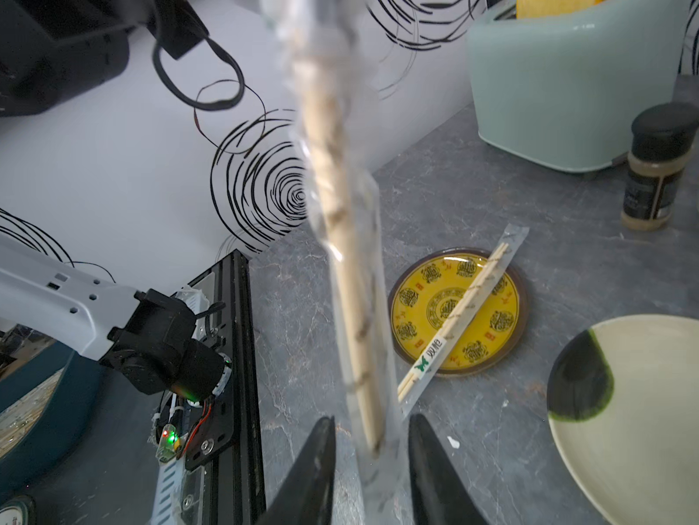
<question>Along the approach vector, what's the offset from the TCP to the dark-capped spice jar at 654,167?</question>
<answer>191 mm</answer>
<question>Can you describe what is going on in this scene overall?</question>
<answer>A gripper with dark fingers is holding a wrapped pair of chopsticks above a grey countertop. Tableware and a few other kitchen items sit on the counter, against a white wall decorated with black swirls. Part of another robot arm is visible on the left.</answer>
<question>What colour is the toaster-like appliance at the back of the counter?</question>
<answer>It is a pale mint green.</answer>
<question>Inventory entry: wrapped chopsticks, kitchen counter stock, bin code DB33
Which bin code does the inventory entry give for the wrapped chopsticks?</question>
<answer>Bin code DB33</answer>
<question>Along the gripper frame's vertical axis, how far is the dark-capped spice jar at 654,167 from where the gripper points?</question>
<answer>Up: 44 mm</answer>
